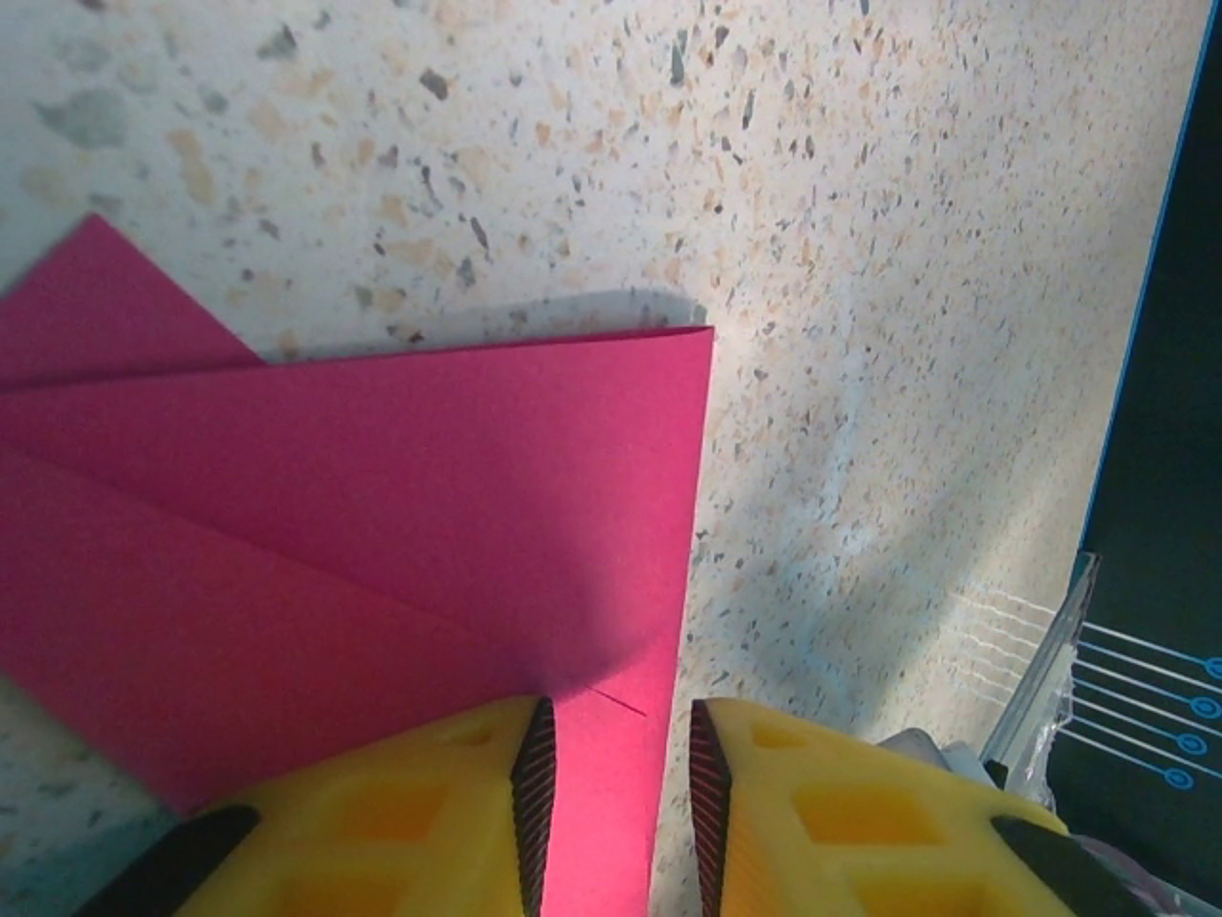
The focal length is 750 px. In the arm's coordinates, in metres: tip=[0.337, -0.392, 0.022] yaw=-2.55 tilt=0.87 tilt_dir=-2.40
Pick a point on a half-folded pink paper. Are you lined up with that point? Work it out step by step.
Half-folded pink paper: pixel (384, 518)
Where the gripper would land, going straight down: (568, 699)
Offset right in the image ~ -0.023 m
Offset up in the image ~ 0.034 m
Image right, in the arm's axes = (cos(yaw), sin(yaw)) = (cos(-2.55), sin(-2.55)) = (-0.830, -0.558)
Image up, in the arm's axes = (-sin(yaw), cos(yaw)) = (0.558, -0.830)
Move = offset right * image right + offset up * image up = -0.023 * (-0.830, -0.558) + 0.034 * (0.558, -0.830) = (0.038, -0.015) m
Target = tip + move = (0.337, -0.392) + (0.038, -0.015) = (0.375, -0.407) m
Length of the move = sqrt(0.038**2 + (-0.015)**2) = 0.041 m
Lined up (within 0.02 m)? 0.041 >= 0.02, so no
